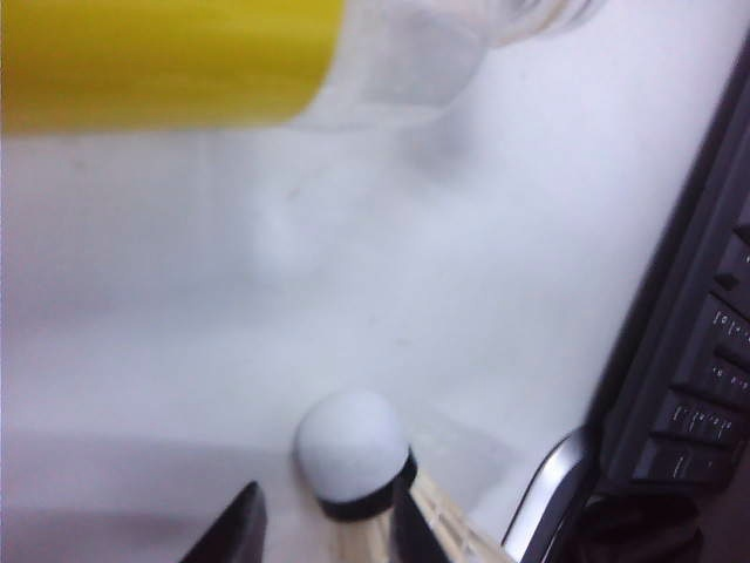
**Please say distance from gripper finger tip until the white feather shuttlecock at column 353, row 445. Use mm.**
43 mm.

